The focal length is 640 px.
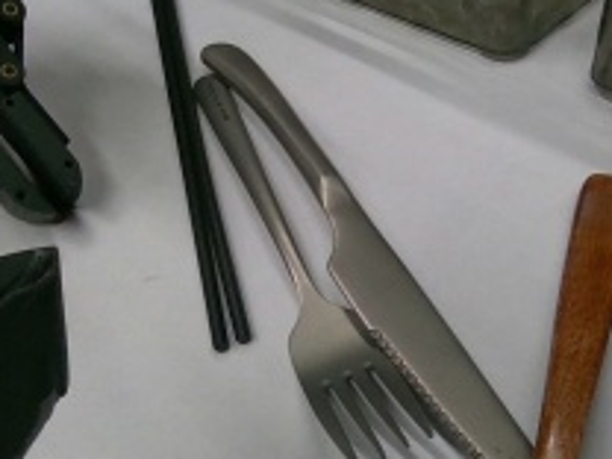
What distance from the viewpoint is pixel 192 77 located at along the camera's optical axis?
27.6cm

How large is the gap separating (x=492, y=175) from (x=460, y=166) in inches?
0.44

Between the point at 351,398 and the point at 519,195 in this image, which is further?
the point at 519,195

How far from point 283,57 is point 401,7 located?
0.054 meters

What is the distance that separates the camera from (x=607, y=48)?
0.684 feet

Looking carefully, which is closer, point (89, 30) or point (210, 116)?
point (210, 116)

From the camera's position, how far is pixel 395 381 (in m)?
0.161

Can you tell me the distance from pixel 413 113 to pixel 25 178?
0.451ft

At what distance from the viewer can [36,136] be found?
21.9cm

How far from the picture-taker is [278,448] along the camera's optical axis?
0.522 feet

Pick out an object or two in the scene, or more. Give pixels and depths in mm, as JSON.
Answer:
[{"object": "wooden-handled utensil", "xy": [572, 339], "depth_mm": 156}, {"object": "steel knife", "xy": [389, 295], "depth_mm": 178}, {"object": "steel fork", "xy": [328, 339], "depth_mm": 174}]

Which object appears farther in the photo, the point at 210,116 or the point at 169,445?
the point at 210,116

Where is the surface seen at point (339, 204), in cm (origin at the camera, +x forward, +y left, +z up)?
(20.4, -1.1, 0.8)

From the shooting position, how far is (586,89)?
0.736 ft

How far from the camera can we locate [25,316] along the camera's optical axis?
7.8 cm

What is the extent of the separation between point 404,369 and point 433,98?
11.5 centimetres

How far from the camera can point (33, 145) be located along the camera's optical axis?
8.57 inches

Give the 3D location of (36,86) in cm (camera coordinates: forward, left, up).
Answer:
(29.7, 12.6, 6.7)
